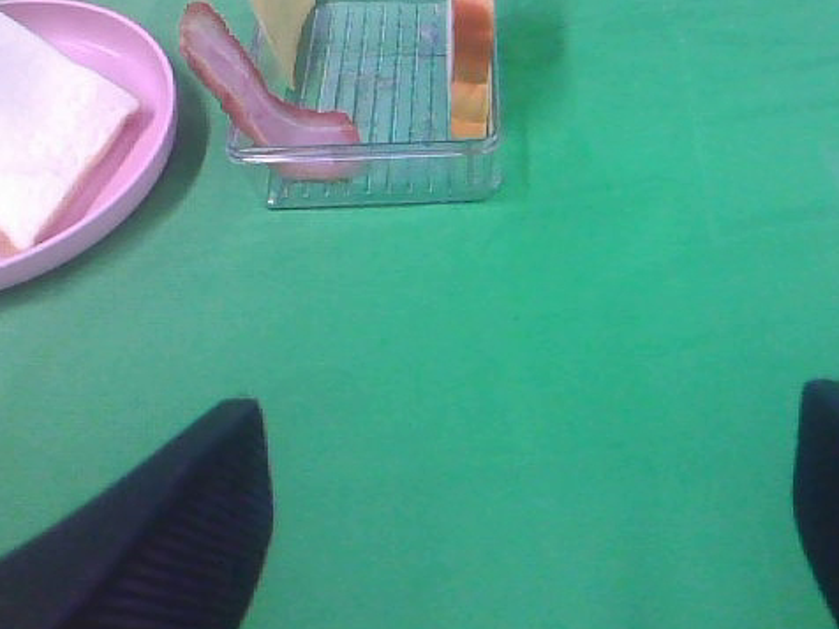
Which way does the reddish bacon strip at 277,122 need to move, left or right, to be horizontally centred in the photo?
Options: right | left
right
Pretend the robot grabs the bread slice at 41,117 and brings it to the reddish bacon strip at 277,122. Does the gripper carry it left or right in the frame?
Options: right | left
right
